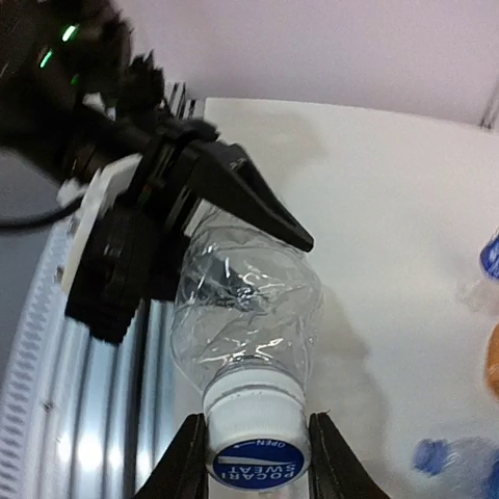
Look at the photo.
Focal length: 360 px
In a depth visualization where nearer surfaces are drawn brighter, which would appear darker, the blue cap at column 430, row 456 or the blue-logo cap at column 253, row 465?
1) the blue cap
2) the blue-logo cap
1
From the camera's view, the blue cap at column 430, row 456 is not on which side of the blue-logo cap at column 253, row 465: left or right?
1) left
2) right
1
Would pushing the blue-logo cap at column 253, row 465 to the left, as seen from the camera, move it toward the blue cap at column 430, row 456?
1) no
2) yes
1
